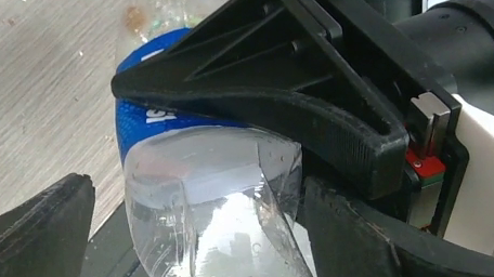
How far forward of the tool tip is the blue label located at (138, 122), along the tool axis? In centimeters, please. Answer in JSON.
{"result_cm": 2.6}
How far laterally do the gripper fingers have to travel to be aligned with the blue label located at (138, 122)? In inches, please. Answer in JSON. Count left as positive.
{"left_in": 0.9}
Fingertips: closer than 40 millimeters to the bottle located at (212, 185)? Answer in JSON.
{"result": true}
